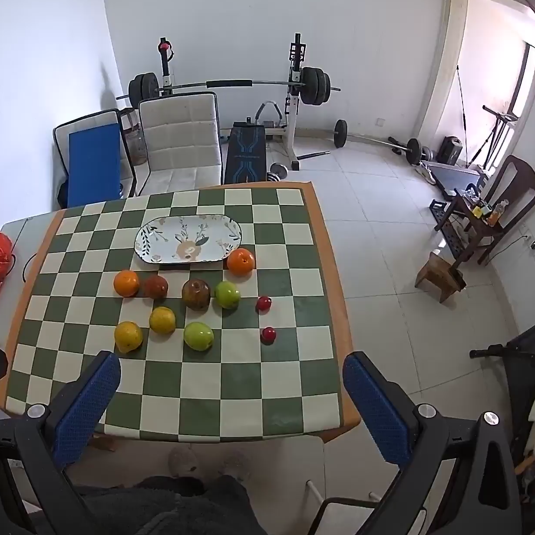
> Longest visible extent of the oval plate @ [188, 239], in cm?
It's 27.7 cm long.
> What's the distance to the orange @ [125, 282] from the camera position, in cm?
57.8 cm.
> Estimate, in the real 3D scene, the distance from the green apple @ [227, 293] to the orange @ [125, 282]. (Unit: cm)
Roughly 23.4 cm.
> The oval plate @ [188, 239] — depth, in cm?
68.3 cm or so.
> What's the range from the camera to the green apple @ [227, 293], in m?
Close to 0.556 m.
